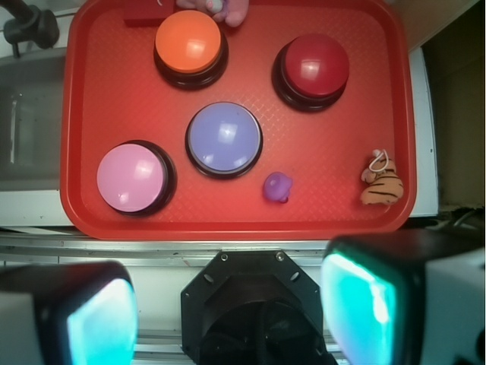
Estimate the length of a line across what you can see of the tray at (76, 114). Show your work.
Physical size ~ 38.5 cm
Edge pixels: (63, 120), (412, 120)
Size in the image = 412 - 63 = 349 px
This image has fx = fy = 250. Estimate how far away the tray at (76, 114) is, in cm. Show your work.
Depth = focal length * physical size / size in the image = 250 * 38.5 / 349 = 27.6 cm
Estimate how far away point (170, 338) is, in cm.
26.5
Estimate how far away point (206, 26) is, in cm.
25.1
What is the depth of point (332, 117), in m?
0.280
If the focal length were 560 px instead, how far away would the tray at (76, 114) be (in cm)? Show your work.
Depth = focal length * physical size / size in the image = 560 * 38.5 / 349 = 61.8 cm
